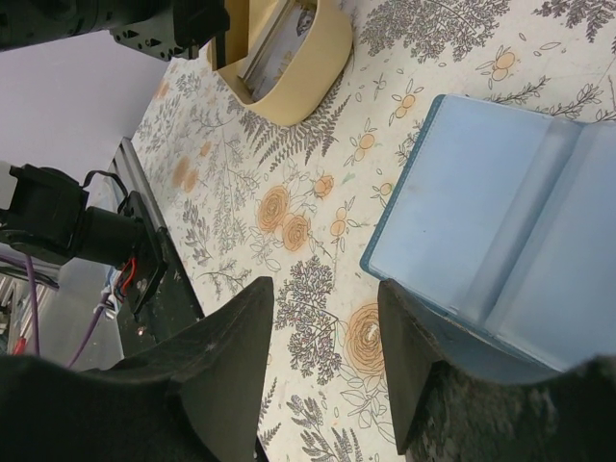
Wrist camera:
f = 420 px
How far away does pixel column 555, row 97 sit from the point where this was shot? Its depth is about 18.9 centimeters.
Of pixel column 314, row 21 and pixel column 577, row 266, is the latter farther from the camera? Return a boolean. False
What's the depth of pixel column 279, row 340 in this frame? The depth is 28.2 centimeters.
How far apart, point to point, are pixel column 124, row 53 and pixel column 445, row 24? Straight line: 58.6 centimeters.
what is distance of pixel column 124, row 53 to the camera About 67.6 centimeters from the camera.
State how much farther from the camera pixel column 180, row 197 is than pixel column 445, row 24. 22.5 centimeters, approximately.
